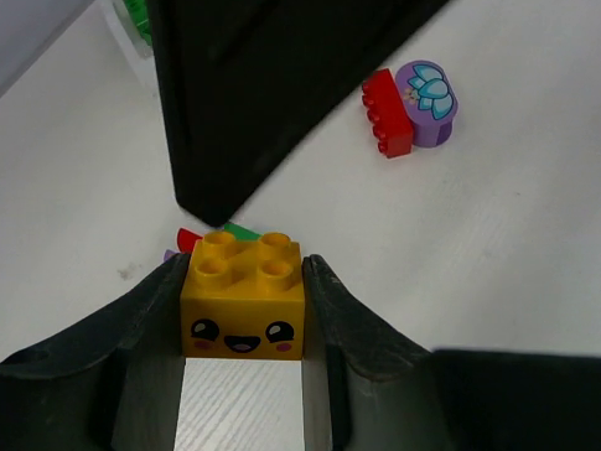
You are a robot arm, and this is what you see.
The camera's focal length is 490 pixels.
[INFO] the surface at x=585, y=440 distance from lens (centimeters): 3.3
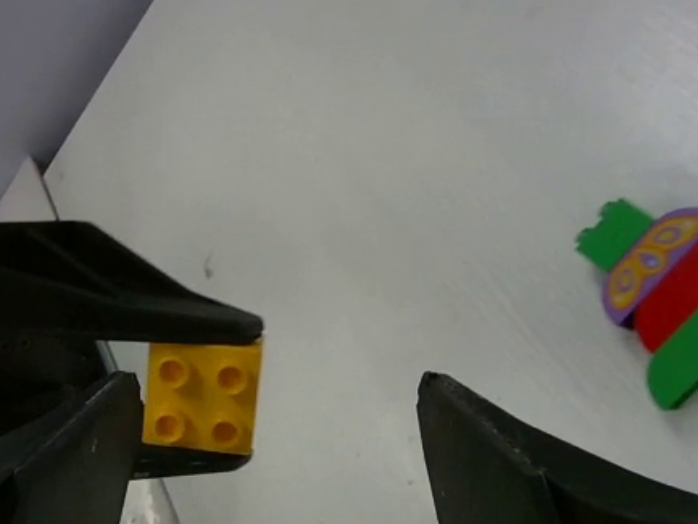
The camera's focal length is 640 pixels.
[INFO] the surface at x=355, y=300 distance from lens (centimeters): 42.3
